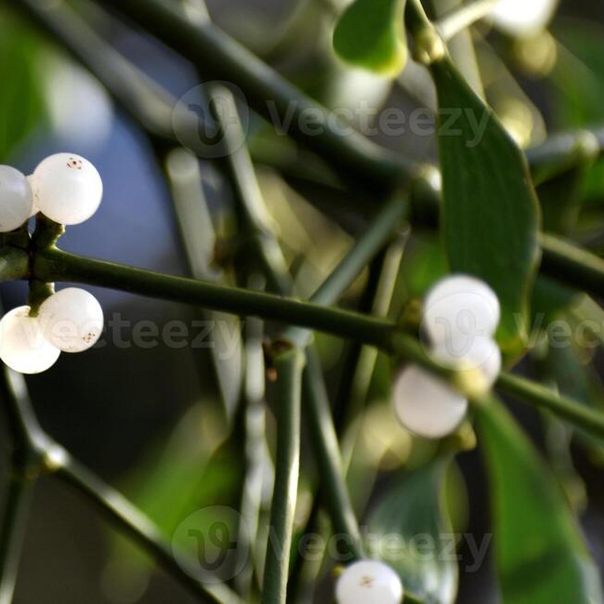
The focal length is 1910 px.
1. Range to the green leaf seen at (486, 202)? (Unit: centimeters) Just the number.
20.7
2. The pair of white berries seen at (450, 348) — real length? (Unit: centimeters) Just the number.
1.7
3. Would you mind estimating how wide the green leaf seen at (486, 202) is? (Unit: centimeters) Just the number.
1.0
